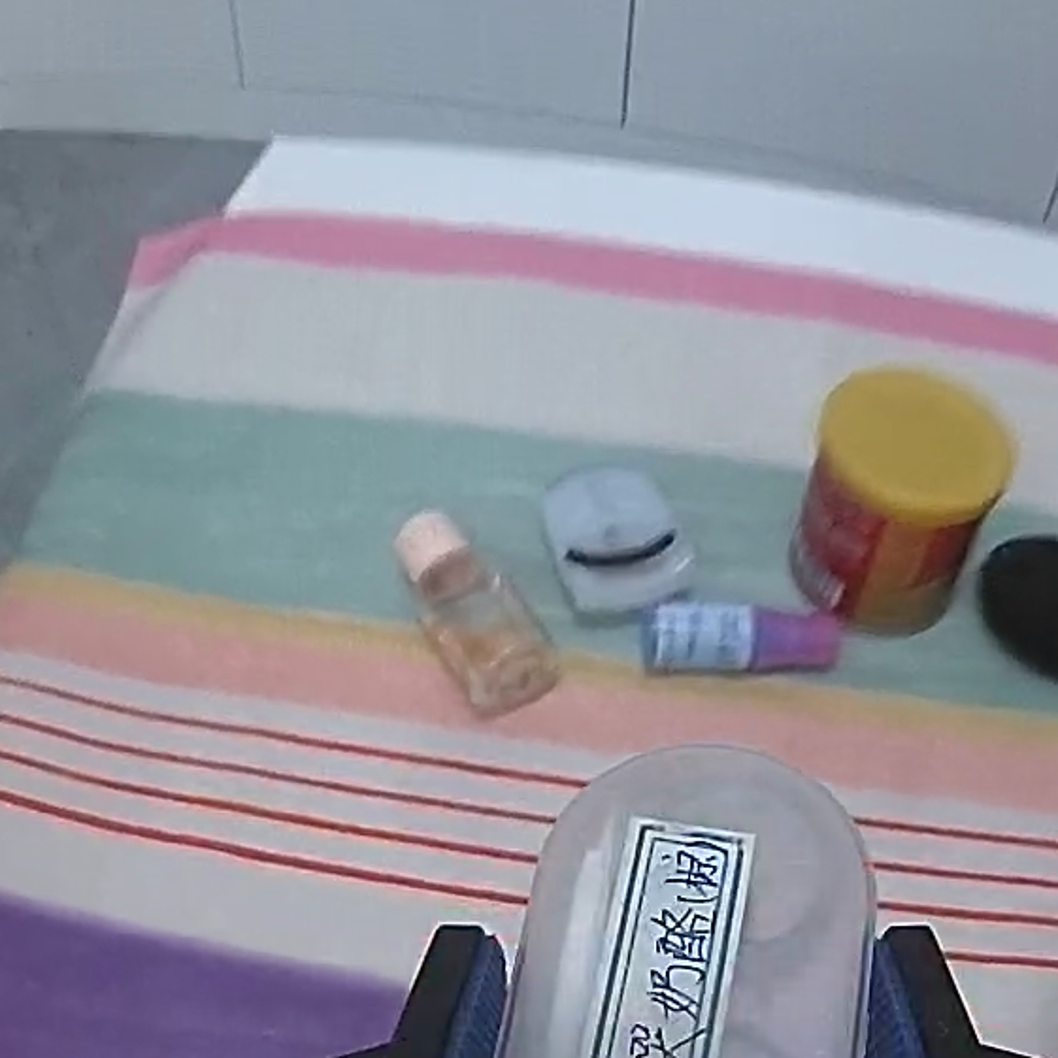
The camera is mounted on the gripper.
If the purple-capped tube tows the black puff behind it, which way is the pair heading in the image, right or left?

left

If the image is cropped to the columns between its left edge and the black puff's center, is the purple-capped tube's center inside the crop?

yes

